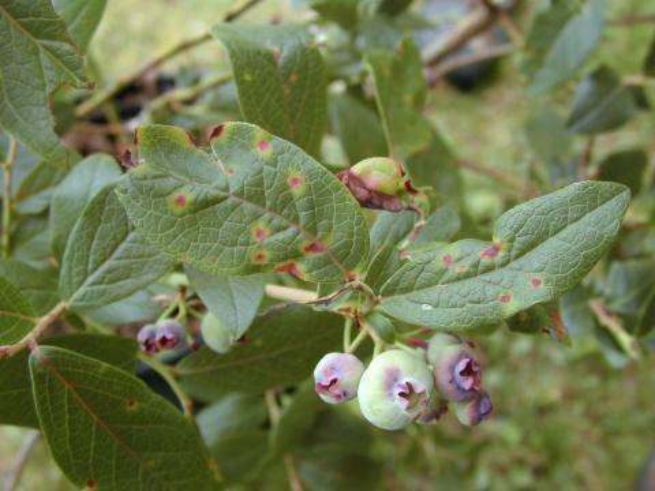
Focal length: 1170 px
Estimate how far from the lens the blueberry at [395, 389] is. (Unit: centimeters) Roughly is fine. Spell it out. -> seventeen centimetres
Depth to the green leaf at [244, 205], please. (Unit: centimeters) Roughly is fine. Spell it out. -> eighteen centimetres
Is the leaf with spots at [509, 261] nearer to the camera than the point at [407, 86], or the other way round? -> the leaf with spots at [509, 261]
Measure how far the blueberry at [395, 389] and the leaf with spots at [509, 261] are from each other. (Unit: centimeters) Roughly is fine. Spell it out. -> three centimetres
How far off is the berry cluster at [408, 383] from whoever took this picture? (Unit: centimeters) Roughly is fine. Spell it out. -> seventeen centimetres
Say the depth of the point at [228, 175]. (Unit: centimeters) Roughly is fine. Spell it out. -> eighteen centimetres
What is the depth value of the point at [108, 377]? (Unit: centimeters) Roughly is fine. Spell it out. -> twenty centimetres
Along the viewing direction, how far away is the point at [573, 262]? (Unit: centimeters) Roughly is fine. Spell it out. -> eighteen centimetres
